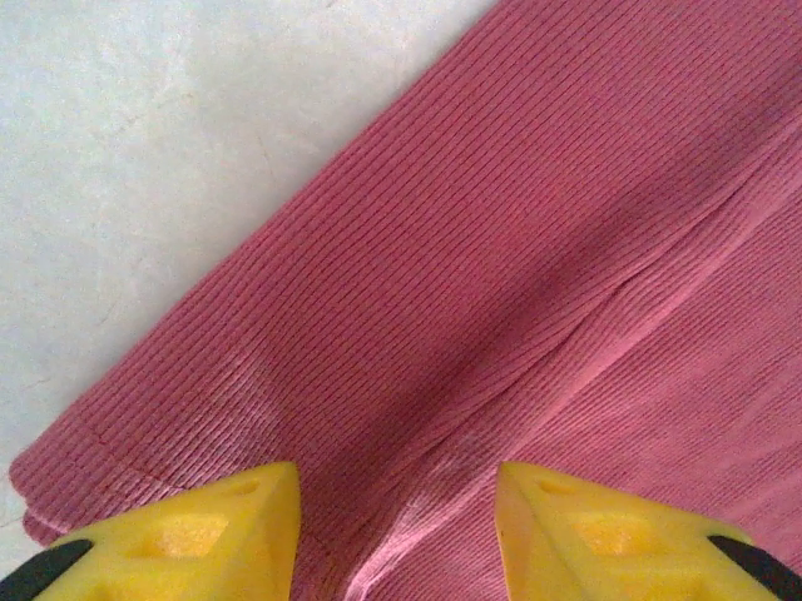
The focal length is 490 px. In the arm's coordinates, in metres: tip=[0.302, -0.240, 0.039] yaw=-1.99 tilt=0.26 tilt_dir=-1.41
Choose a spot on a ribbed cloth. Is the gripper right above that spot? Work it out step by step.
Ribbed cloth: pixel (544, 268)
Going straight down, the gripper lands at: (380, 438)
Gap right in the picture ≈ 0.037 m
Gap up in the picture ≈ 0.036 m
Picture right, in the arm's axes = (cos(yaw), sin(yaw)) = (cos(-1.99), sin(-1.99)) = (-0.407, -0.913)
Picture up, in the arm's axes = (-sin(yaw), cos(yaw)) = (0.913, -0.407)
Move = gap right · picture right + gap up · picture up = 0.037 · (-0.407, -0.913) + 0.036 · (0.913, -0.407) = (0.018, -0.048) m
Target = tip + move = (0.302, -0.240) + (0.018, -0.048) = (0.320, -0.288) m
Distance to move = √(0.018² + (-0.048)²) = 0.051 m
Lined up (within 0.02 m)? 0.051 ≥ 0.02, so no
